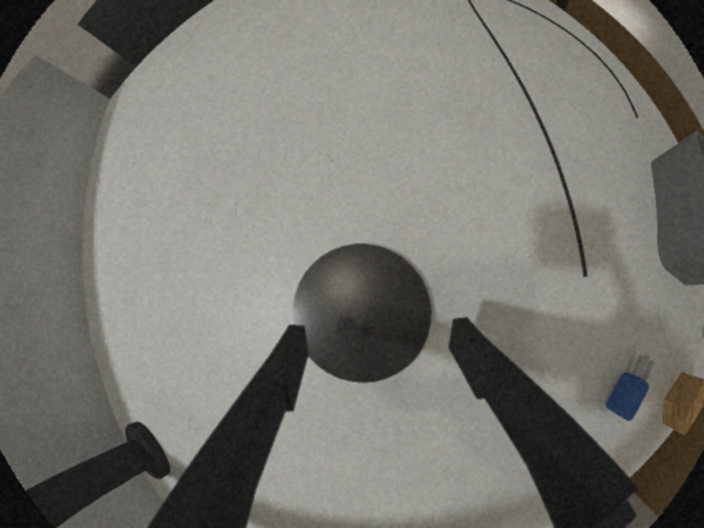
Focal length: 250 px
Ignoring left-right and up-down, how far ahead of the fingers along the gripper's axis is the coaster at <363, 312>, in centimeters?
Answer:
Around 4.0cm to go.
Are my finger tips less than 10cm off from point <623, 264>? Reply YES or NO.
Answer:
NO
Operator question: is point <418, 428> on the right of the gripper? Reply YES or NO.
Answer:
YES
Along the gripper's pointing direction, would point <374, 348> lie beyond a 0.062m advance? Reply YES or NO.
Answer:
NO
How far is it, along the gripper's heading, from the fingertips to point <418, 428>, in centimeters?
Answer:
0.6cm from the fingertips.
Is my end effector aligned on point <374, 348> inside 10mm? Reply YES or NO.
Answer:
NO
